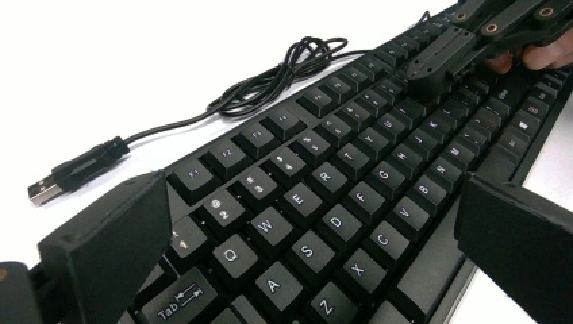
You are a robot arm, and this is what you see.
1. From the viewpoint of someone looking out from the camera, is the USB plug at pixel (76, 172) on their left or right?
Left.
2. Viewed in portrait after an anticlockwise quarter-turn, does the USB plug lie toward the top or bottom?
Bottom.
